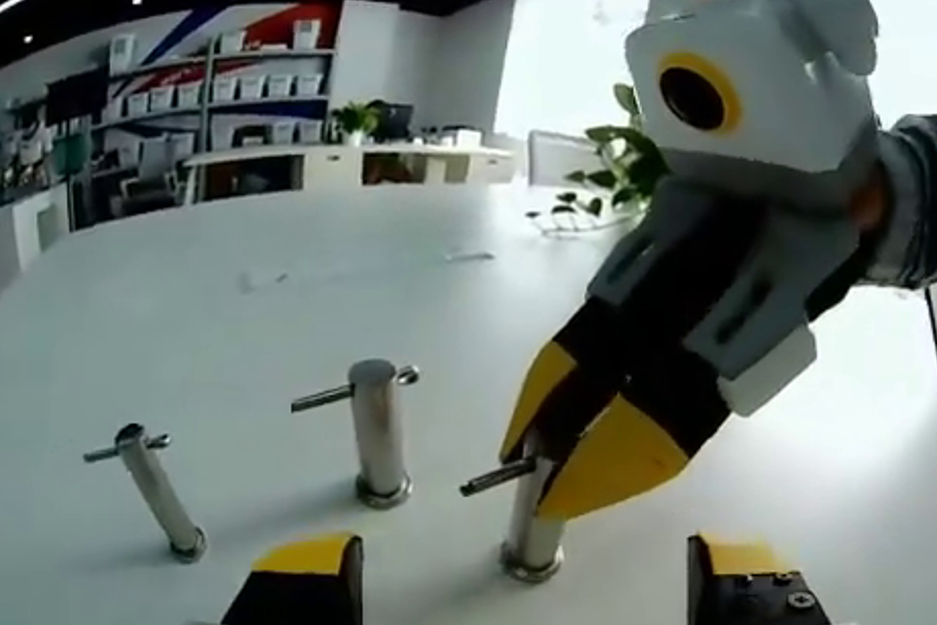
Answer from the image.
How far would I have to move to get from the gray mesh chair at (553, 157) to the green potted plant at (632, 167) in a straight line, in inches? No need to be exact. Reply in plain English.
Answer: Measured point to point, the gray mesh chair at (553, 157) and the green potted plant at (632, 167) are 39 in apart.
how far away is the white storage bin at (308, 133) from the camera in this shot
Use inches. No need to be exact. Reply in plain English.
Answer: The white storage bin at (308, 133) has a depth from the camera of 164 in.
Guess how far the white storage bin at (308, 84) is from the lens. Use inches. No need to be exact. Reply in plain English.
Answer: The white storage bin at (308, 84) has a depth from the camera of 152 in.
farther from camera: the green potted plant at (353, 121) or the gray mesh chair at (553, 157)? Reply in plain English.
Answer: For the green potted plant at (353, 121) versus the gray mesh chair at (553, 157), the deeper object is the green potted plant.
